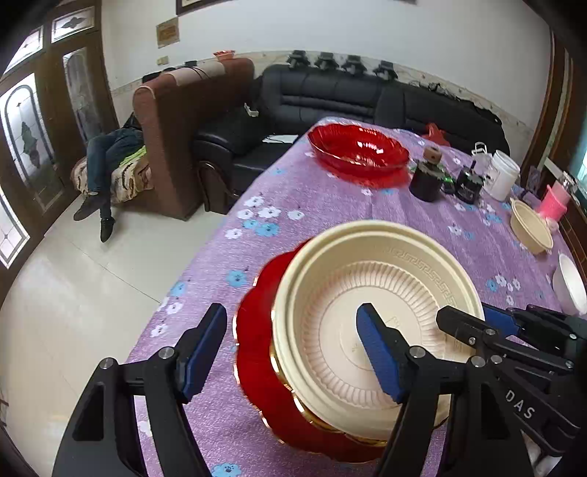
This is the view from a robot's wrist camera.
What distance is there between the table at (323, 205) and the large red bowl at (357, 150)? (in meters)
Somewhere around 0.223 meters.

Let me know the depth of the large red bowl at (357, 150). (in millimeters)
Looks like 446 millimeters.

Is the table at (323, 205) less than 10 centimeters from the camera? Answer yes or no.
No.

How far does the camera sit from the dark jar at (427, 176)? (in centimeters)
Roughly 32.2 centimeters from the viewpoint.

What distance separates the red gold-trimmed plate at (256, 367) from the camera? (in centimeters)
It's roughly 14.0 centimeters from the lens.

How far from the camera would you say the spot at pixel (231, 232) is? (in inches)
That's 10.8 inches.

